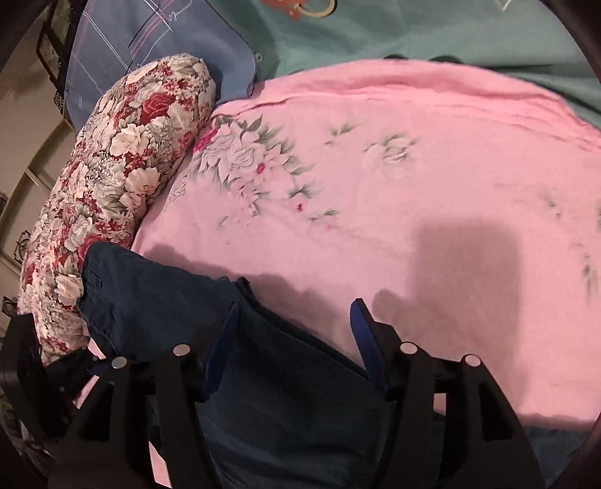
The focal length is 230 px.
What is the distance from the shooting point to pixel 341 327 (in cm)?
14.7

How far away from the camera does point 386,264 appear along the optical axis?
15.5cm

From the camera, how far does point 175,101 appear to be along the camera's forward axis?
1.015 feet

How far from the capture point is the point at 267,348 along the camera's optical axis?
0.127m

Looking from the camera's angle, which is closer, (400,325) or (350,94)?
(400,325)

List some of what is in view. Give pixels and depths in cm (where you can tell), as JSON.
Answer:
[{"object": "blue patterned pillow", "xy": [157, 45]}, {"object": "dark pants", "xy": [285, 394], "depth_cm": 11.3}, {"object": "red-and-white floral bolster pillow", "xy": [112, 180], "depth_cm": 27.2}, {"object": "faint printed flower motif", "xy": [240, 158], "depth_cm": 28.4}, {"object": "teal sheet", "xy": [431, 34]}]

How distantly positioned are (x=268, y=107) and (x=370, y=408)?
0.394 meters

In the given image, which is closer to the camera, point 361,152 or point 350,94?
point 361,152

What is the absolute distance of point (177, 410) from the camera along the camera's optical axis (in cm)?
4.6

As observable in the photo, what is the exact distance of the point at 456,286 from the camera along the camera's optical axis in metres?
0.127

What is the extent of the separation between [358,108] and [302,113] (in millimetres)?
80

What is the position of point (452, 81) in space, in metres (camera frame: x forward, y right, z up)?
(0.173, 0.181, 0.192)

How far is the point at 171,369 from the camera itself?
6.3 cm

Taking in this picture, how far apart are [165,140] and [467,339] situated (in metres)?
0.463

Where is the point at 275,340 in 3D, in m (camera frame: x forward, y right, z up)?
(0.129, -0.013, -0.057)

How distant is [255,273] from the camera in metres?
0.195

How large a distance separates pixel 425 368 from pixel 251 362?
98mm
